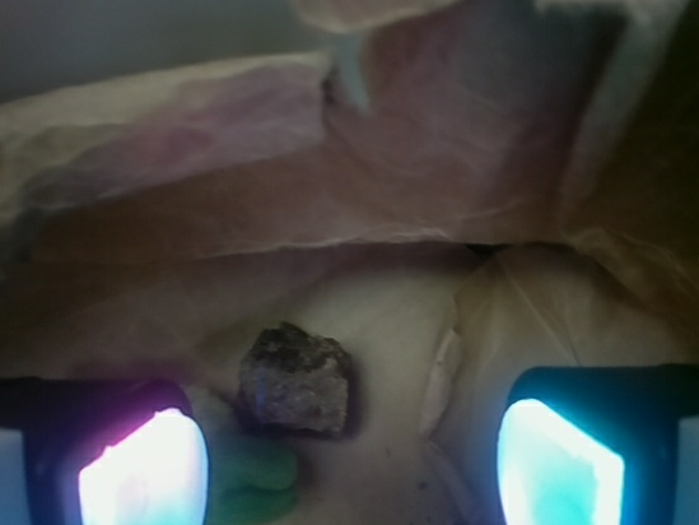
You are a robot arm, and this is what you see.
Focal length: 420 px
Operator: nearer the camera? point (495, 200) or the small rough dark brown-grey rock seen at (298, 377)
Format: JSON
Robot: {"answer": "point (495, 200)"}
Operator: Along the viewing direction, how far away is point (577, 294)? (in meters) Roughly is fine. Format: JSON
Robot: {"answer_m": 0.12}
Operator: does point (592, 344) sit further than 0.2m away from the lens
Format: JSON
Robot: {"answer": false}
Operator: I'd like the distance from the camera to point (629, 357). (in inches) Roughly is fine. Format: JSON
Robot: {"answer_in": 5}
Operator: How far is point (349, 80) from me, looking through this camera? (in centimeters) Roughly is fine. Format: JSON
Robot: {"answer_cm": 5}
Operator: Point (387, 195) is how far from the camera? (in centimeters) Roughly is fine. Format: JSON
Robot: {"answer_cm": 8}
